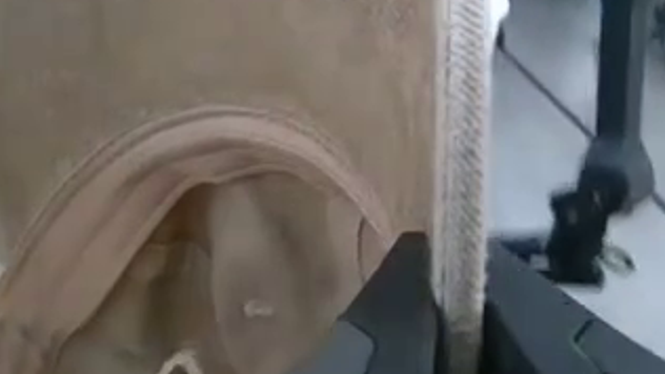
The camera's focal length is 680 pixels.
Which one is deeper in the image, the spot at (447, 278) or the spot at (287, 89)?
spot at (287, 89)
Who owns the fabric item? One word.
Unknown
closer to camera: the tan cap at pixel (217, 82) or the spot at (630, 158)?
tan cap at pixel (217, 82)
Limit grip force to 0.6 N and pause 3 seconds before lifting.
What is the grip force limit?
0.6 N
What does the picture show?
A close-up of a tan fabric item that looks like a cap, its edge between dark gripper fingers, with blurry dark equipment on a pale surface behind.
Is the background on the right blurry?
Yes, the background on the right is blurry.
